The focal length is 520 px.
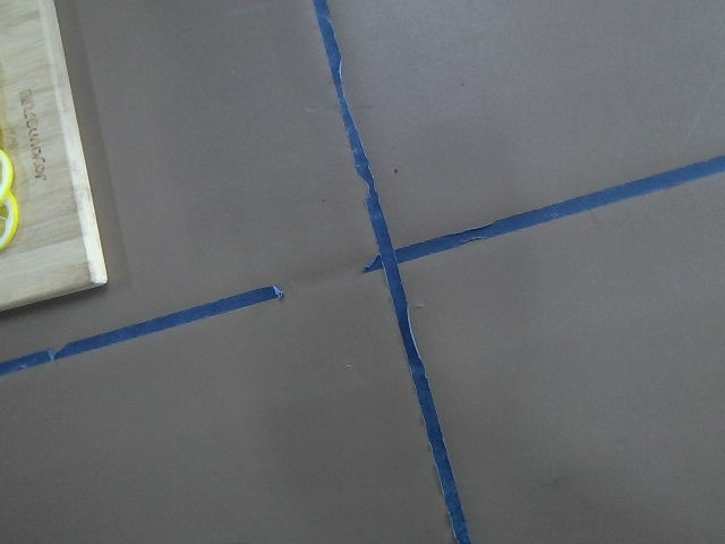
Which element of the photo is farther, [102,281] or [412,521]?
[102,281]

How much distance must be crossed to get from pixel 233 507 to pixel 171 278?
0.172m

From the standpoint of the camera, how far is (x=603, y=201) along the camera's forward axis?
342 millimetres

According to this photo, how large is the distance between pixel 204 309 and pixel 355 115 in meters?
0.178

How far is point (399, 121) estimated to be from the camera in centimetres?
36.4

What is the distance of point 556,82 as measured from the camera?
34.8 centimetres

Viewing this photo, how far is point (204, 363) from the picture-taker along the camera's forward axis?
383mm

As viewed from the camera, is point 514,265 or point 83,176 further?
point 83,176

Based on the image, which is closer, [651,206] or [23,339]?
[651,206]

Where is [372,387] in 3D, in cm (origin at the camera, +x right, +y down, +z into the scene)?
(0.6, 8.1, 36.3)

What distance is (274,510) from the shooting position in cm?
37.3

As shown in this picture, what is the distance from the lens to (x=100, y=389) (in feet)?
1.299

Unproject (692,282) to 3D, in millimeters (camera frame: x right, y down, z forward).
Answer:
(209, 8, 333)

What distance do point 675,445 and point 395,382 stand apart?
0.182 m

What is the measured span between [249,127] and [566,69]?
0.222 m

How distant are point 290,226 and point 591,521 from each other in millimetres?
282

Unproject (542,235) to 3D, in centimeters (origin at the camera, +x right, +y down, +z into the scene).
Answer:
(11.8, -2.3, 34.8)

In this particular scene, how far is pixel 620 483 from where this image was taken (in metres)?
0.337

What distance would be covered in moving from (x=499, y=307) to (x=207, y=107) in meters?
0.254

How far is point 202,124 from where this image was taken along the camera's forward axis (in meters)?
0.387

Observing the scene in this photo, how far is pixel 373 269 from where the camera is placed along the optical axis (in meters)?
0.365
